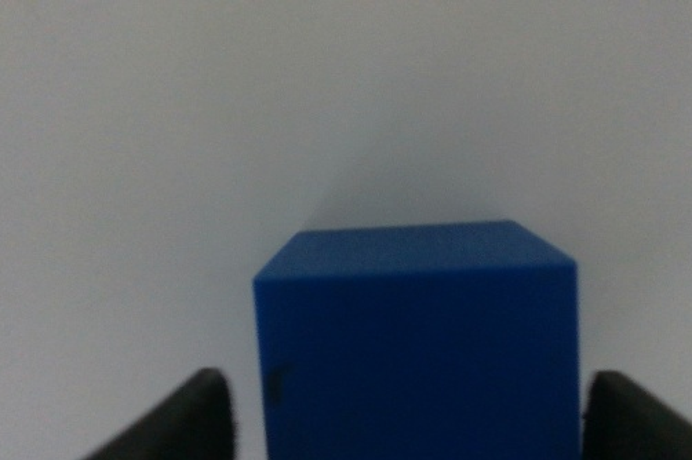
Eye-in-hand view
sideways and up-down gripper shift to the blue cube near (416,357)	Right by 0.0 in, then up by 0.6 in.
